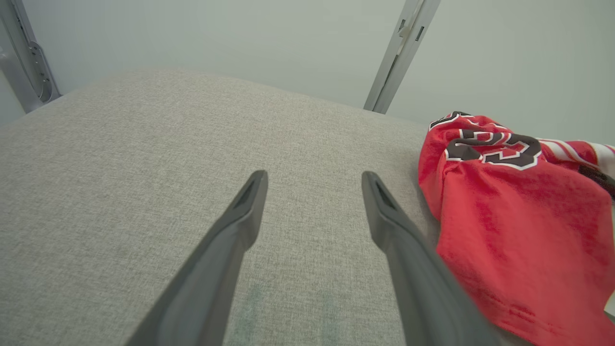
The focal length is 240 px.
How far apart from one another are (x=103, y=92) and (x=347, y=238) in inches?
13.72

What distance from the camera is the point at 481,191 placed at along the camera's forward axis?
0.661 ft

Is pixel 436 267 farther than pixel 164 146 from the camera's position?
No

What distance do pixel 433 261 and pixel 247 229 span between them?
0.189ft

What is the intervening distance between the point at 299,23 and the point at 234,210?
62.8 centimetres

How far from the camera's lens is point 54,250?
0.461 feet

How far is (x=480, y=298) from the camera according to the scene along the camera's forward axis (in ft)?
0.53

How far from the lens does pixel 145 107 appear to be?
27.4cm

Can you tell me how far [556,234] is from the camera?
0.633 feet

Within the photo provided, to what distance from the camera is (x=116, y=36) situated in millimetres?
612

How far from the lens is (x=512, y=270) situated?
163 mm

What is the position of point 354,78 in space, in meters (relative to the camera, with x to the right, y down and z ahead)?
(0.135, -0.249, 0.667)

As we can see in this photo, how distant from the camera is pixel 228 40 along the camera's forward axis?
61.6 cm

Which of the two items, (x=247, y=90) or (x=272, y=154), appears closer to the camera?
(x=272, y=154)

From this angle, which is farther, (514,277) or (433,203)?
(433,203)

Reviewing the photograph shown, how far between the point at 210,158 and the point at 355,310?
179 mm

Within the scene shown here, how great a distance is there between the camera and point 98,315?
0.408 feet

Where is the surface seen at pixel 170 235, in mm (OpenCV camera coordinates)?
(-97, 50, 164)

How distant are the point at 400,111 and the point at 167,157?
2.235ft

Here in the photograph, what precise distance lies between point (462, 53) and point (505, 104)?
235mm

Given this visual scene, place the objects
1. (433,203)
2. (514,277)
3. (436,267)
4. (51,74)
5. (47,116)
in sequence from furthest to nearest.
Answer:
(51,74), (47,116), (433,203), (514,277), (436,267)

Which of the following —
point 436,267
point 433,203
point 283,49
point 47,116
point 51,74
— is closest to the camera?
point 436,267

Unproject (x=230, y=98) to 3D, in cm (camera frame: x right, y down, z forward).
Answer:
(-10.9, -9.5, 33.1)
